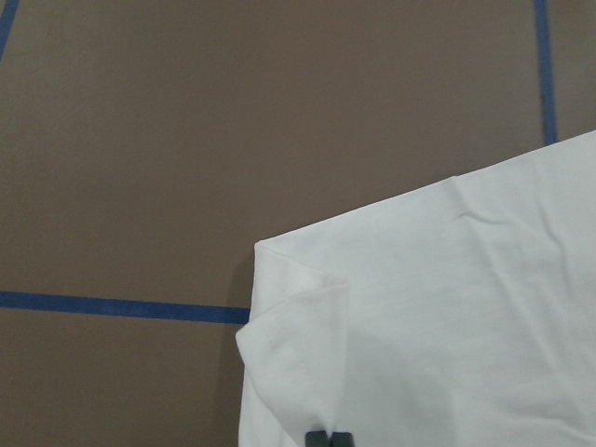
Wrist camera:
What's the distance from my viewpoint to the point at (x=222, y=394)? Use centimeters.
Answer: 27.2 cm.
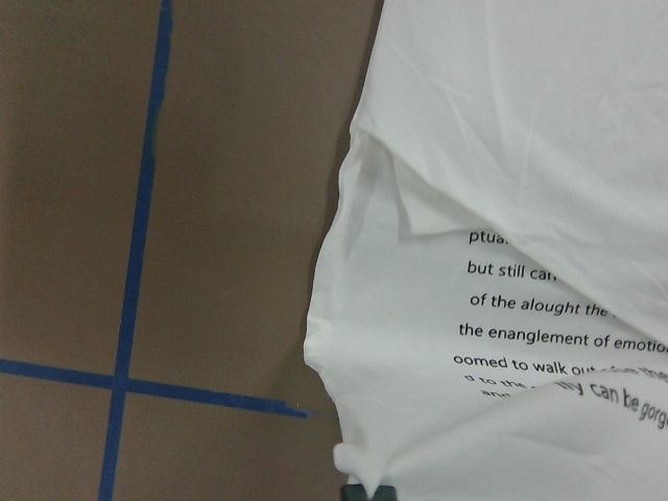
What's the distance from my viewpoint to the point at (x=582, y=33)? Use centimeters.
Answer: 33.2 cm.
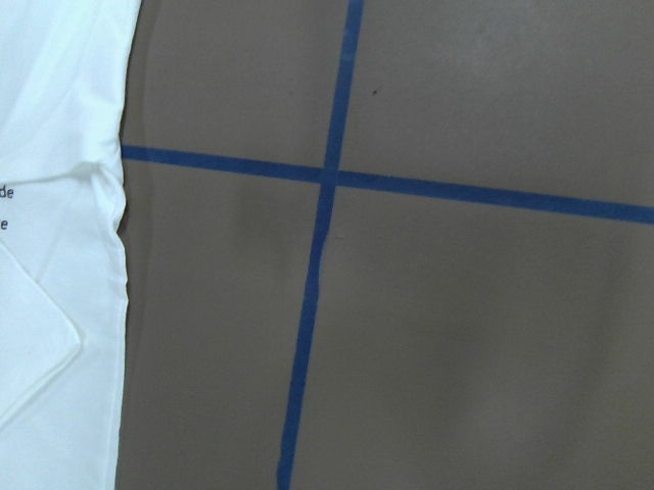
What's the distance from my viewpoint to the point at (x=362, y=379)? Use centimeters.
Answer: 29.4 cm.
